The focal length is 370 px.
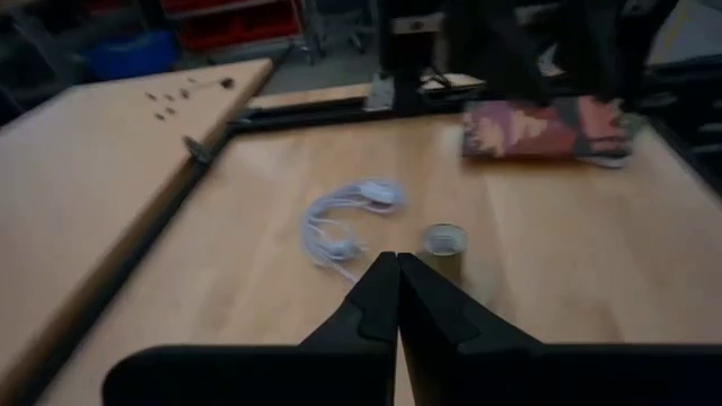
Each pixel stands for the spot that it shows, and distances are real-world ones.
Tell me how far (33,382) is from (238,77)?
84.1 cm

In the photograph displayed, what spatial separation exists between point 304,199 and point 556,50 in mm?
397

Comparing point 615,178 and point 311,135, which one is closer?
point 615,178

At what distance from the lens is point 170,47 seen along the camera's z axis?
120.13 inches

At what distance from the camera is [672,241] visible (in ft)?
1.281

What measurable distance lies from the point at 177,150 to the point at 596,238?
2.423 feet

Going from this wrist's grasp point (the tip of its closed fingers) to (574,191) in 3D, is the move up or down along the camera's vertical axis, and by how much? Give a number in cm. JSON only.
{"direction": "up", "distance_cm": 3.9}

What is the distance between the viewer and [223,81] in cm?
99.9

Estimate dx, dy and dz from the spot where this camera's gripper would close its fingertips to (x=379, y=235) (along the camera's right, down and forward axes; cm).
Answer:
(1.1, 1.8, 36.4)

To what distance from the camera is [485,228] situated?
452 millimetres

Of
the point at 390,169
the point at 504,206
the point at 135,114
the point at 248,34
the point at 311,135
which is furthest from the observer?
the point at 248,34

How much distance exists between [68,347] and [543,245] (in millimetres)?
556

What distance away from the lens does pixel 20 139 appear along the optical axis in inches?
38.02

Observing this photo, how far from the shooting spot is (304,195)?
0.566 metres

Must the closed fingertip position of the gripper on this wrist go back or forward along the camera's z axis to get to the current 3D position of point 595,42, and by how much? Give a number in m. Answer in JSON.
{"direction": "forward", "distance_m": 0.094}

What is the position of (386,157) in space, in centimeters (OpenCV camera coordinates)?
(3.8, -8.1, 60.6)

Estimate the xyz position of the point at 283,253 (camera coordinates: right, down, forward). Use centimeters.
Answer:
(-10.4, 6.1, 47.8)

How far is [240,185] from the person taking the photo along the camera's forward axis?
61.9 centimetres

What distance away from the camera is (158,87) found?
108.4 cm

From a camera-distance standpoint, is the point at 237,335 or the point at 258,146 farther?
the point at 258,146

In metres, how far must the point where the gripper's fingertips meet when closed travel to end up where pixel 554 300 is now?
0.320

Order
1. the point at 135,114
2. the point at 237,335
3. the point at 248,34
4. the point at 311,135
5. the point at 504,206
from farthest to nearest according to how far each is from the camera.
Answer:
the point at 248,34
the point at 135,114
the point at 311,135
the point at 504,206
the point at 237,335

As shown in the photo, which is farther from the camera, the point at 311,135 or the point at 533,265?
the point at 311,135

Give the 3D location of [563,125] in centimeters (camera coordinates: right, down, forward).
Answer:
(30.0, -12.1, 54.6)

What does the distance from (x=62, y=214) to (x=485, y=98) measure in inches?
30.43

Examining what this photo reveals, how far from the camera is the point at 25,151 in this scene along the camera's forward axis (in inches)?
35.29

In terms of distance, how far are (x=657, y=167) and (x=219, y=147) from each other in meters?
0.712
